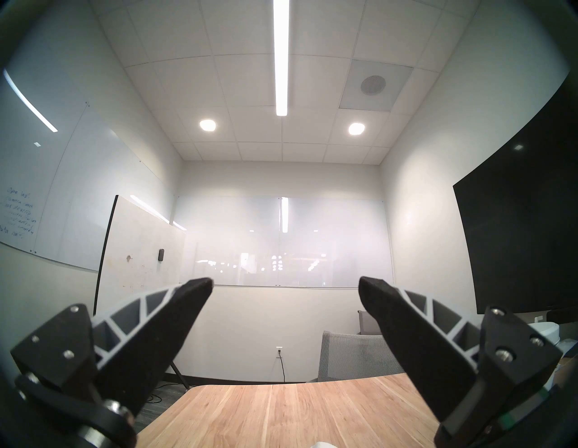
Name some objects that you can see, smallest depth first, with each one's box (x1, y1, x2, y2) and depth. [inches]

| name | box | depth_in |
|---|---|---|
| gray mesh chair | [317, 331, 404, 382] | 44.2 |
| linear ceiling light | [273, 0, 289, 116] | 50.9 |
| white object | [96, 196, 185, 312] | 75.2 |
| round ceiling speaker | [361, 75, 386, 96] | 79.8 |
| round recessed light | [349, 123, 365, 135] | 104.3 |
| round recessed light | [199, 119, 216, 131] | 104.3 |
| white rolling whiteboard | [174, 196, 393, 287] | 116.0 |

